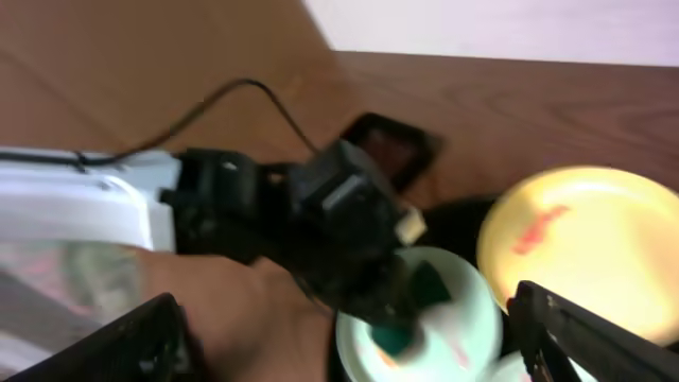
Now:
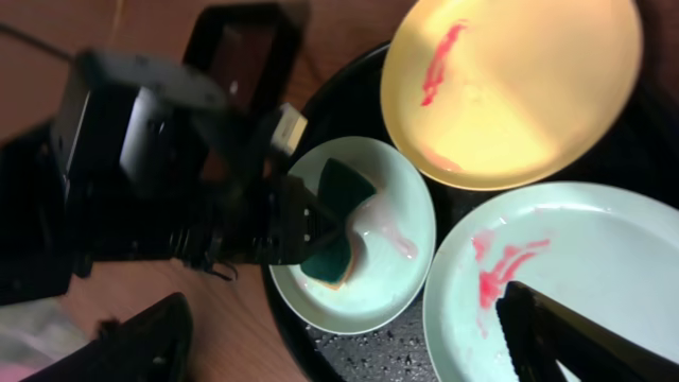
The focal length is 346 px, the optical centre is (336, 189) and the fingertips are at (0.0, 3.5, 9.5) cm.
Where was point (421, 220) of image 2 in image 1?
[484, 342]
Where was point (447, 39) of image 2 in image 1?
[550, 213]
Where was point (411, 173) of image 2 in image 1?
[486, 300]
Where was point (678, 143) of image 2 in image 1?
out of view
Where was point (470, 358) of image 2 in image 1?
out of view
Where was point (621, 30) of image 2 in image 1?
out of view
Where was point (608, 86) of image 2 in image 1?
out of view
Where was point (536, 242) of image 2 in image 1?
out of view
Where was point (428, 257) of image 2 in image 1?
[479, 375]
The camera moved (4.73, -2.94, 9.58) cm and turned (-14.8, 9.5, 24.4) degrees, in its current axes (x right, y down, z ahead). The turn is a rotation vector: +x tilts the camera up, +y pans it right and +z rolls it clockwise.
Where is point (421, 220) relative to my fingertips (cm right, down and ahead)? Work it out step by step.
Same point in image 1: (484, 342)
Lens distortion: small
Without the rotation = (484, 342) rotated by (14.8, -9.5, -24.4) degrees = (442, 187)
Parallax in y = 187 - 220 = -33 px
Pixels from centre = 187 - 189 = -2 px
Depth = (focal length * move down - pixels from centre * move ahead) / parallax = (346 * (-2.94) - (-2) * 9.58) / (-33) = (-1017.24 - (-19.16)) / (-33) = -998.08 / (-33) = 30.2 cm
Right of the camera = (x - centre x) * depth / focal length = (421 - 336) * 30.2 / 346 = 7.4 cm
Down from the camera = (y - centre y) * depth / focal length = (220 - 189) * 30.2 / 346 = 2.7 cm
From the fingertips = (right, down, depth) - fingertips = (7.4, 2.7, 30.2) - (0.0, 3.5, 9.5) = (7.4, -0.8, 20.7) cm
Is that point where the fingertips would close? no
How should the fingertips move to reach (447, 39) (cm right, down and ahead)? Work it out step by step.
Same point in image 1: (550, 213)
Lens distortion: small, but the point shifts too little to triangulate reliably
Depth ~ 28.8 cm
Right of the camera = (x - centre x) * depth / focal length = (447 - 336) * 28.8 / 346 = 9.2 cm
Down from the camera = (y - centre y) * depth / focal length = (39 - 189) * 28.8 / 346 = -12.5 cm
From the fingertips = (right, down, depth) - fingertips = (9.2, -12.5, 28.8) - (0.0, 3.5, 9.5) = (9.2, -16.0, 19.3) cm
Is that point where the fingertips would close? no
